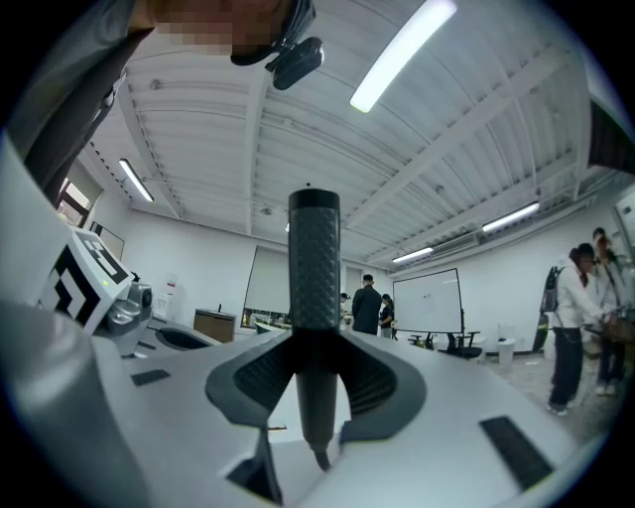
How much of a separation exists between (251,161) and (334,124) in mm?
1064

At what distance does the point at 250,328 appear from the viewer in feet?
10.128

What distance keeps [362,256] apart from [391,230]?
63.38 inches

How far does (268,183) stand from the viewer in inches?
84.82

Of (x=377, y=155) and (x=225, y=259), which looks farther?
(x=225, y=259)

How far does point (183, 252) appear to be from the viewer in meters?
2.794

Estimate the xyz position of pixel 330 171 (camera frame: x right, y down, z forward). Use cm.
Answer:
(16.6, -114.3, 188.8)

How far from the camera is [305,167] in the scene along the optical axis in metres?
1.853

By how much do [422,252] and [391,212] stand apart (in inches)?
55.73

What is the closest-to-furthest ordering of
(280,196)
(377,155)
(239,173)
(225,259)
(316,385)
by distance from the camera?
(316,385) → (377,155) → (239,173) → (280,196) → (225,259)

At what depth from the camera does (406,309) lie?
2.233m

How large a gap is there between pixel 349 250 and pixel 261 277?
2.545m

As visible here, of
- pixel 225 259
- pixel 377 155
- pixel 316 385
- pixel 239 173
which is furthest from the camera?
pixel 225 259

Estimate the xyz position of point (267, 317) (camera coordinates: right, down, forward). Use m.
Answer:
(-1.260, 1.527, 3.431)

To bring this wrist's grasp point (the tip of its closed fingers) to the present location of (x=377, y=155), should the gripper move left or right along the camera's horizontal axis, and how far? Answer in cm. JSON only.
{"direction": "right", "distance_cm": 72.6}

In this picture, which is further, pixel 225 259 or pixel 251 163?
pixel 225 259

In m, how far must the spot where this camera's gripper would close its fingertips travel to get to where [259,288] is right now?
3.762

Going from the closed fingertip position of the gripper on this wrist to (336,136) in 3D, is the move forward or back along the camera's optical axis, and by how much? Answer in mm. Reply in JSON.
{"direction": "forward", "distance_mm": 1310}

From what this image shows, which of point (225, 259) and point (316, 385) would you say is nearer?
point (316, 385)

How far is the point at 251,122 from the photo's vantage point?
1114 millimetres

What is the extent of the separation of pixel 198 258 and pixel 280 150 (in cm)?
299.1

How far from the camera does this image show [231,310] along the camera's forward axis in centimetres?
302.4

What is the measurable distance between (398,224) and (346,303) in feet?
8.607

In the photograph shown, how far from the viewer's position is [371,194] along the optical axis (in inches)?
87.90

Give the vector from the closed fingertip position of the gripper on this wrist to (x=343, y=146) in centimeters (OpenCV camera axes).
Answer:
(30.0, -132.7, 141.7)

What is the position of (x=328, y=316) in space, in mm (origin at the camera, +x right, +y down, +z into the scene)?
(6, 36, 84)

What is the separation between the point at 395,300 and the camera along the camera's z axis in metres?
2.484
